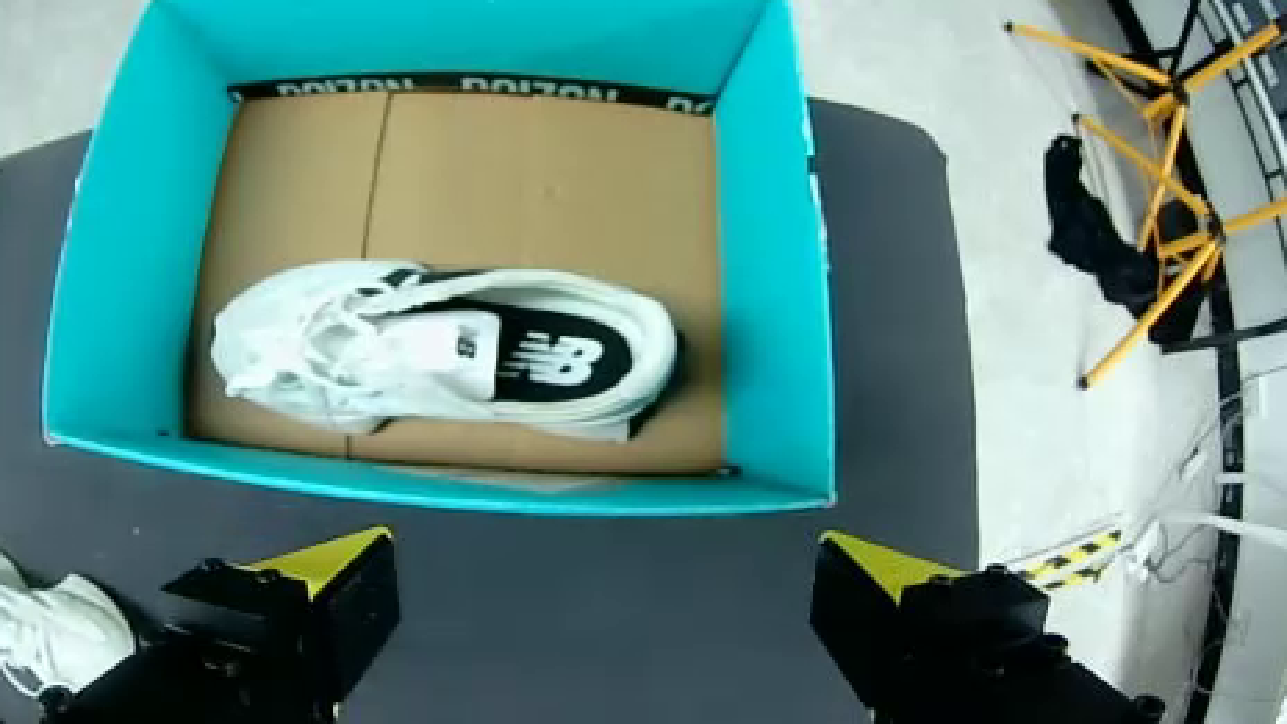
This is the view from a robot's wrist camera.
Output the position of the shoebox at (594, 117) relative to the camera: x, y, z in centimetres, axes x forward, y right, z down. (41.8, -1.2, -16.2)
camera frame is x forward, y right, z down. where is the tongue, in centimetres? (29.6, -8.1, 0.5)
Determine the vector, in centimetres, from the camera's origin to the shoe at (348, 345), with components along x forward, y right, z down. (29.7, -14.2, 0.5)
